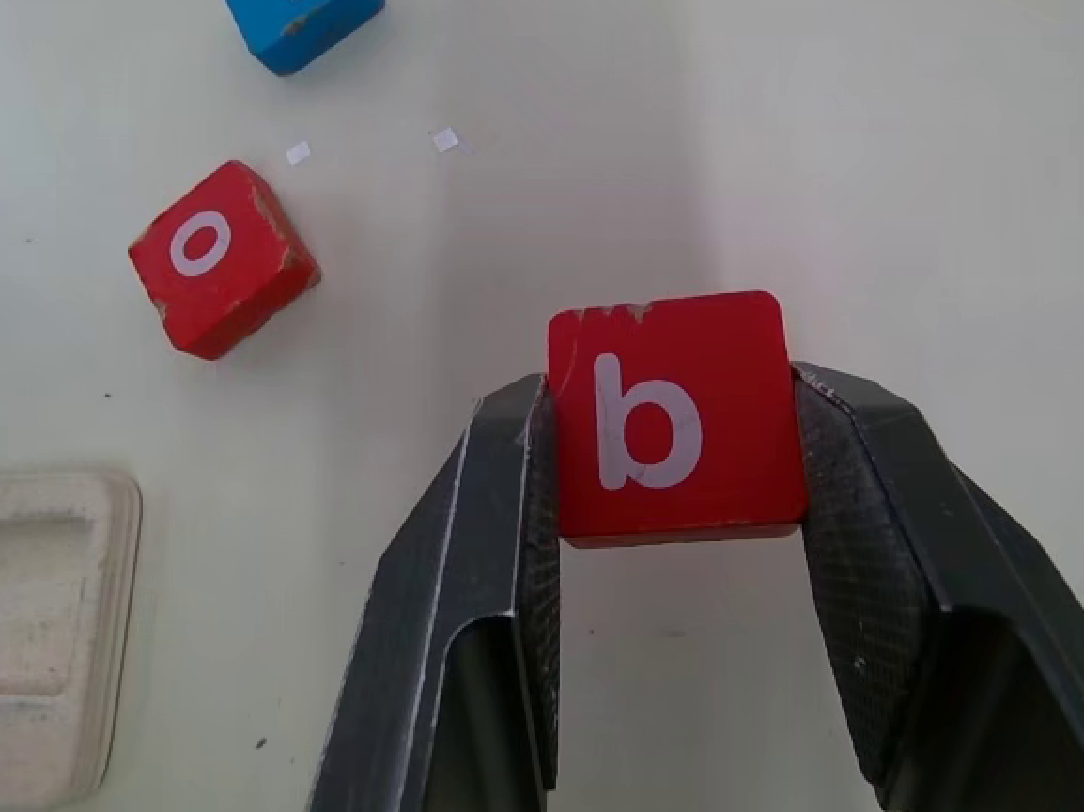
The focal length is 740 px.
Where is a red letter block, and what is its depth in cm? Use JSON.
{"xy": [222, 262], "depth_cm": 13.8}
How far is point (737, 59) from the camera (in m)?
0.14
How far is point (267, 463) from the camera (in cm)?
13.2
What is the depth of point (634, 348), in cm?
10.0
